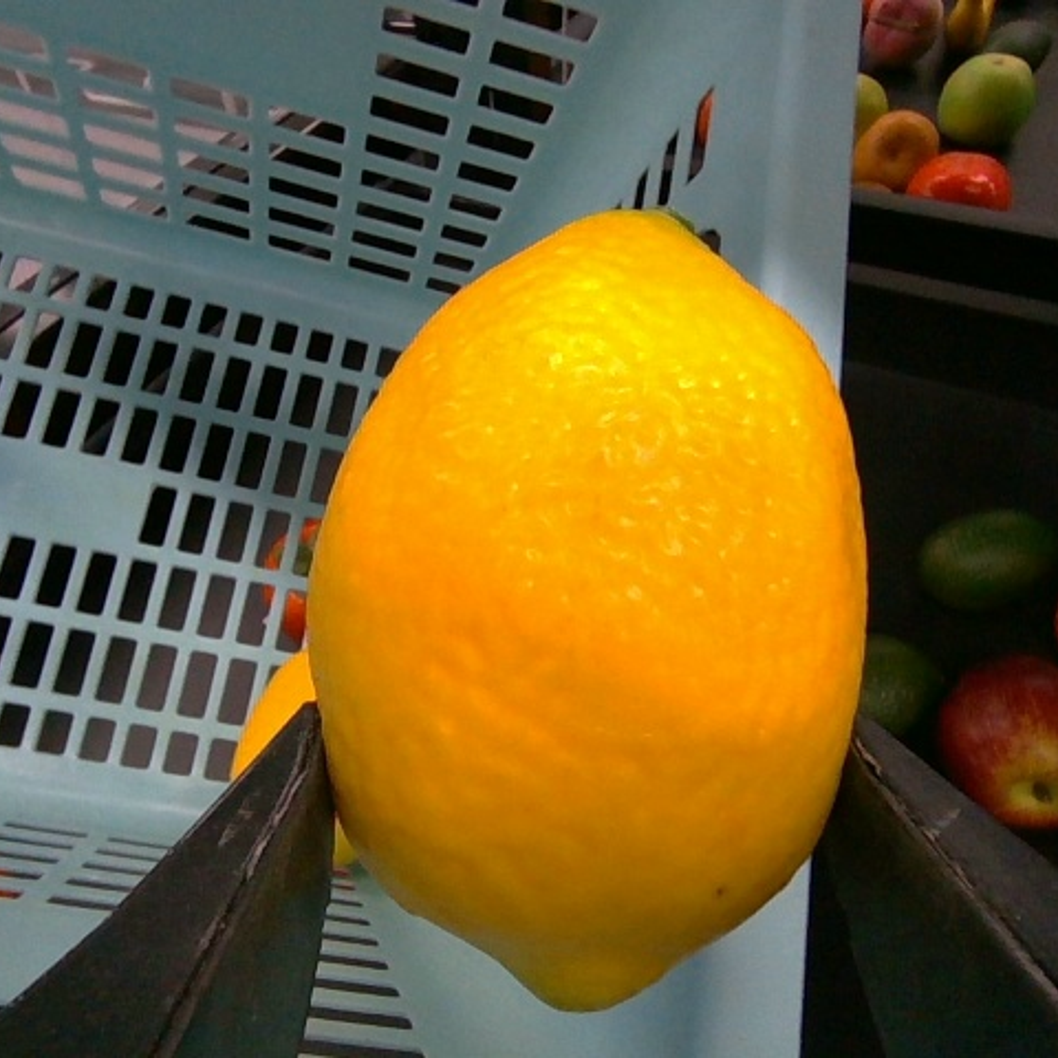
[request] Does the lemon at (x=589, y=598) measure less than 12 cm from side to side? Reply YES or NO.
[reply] YES.
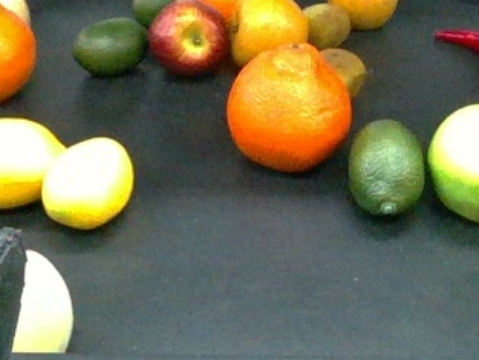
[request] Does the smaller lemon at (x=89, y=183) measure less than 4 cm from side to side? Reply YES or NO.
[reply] NO.
